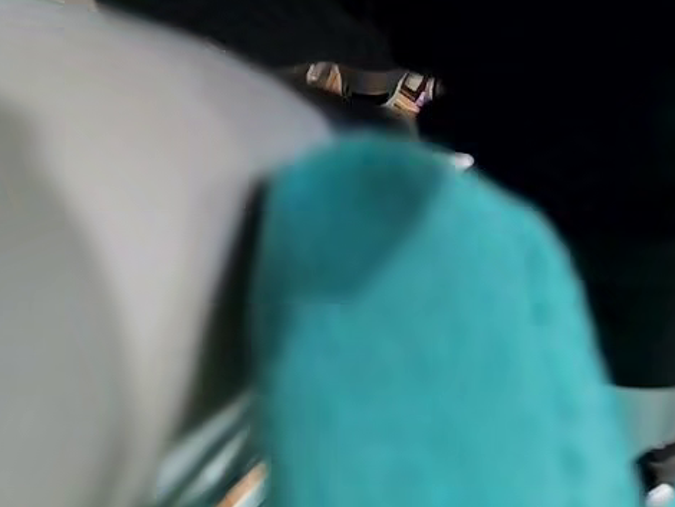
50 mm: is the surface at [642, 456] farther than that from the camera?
Yes
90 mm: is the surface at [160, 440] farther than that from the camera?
No
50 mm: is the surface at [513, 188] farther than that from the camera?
Yes
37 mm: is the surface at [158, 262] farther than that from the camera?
Yes
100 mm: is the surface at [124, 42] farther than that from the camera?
No
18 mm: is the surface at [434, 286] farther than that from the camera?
Yes
